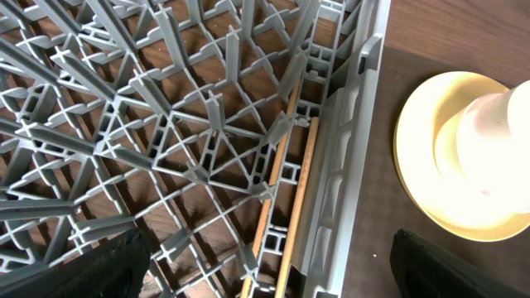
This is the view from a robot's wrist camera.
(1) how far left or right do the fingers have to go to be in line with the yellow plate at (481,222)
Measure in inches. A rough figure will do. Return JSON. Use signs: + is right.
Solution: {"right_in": 9}
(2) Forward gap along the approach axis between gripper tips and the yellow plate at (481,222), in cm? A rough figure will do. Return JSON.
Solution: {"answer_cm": 15}
